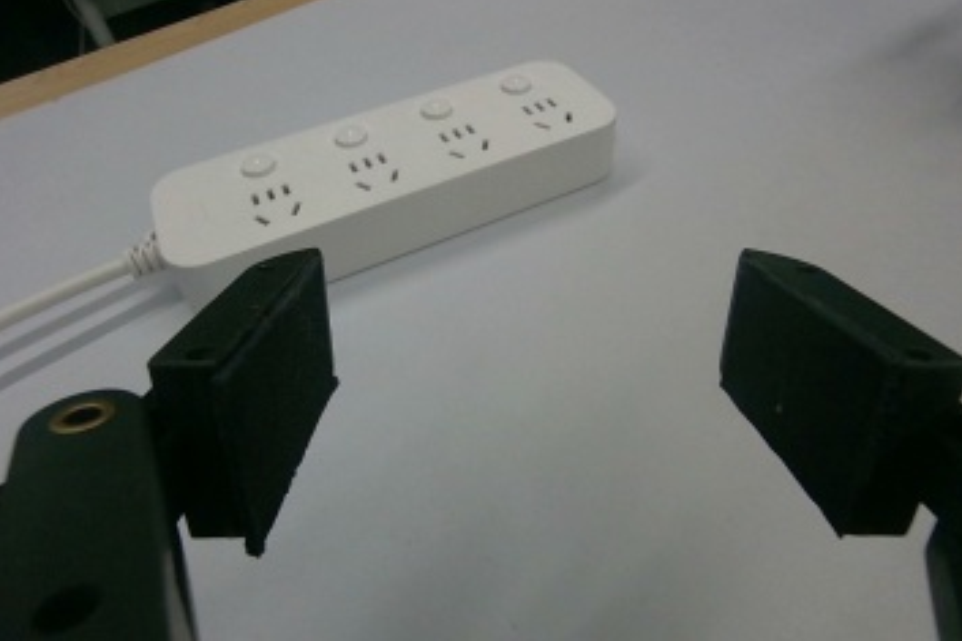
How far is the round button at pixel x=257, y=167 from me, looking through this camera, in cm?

Its depth is about 24.9 centimeters.

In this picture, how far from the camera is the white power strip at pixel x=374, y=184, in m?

Roughly 0.241 meters.

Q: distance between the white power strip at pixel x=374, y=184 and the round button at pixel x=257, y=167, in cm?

It comes to 5.2 centimeters.

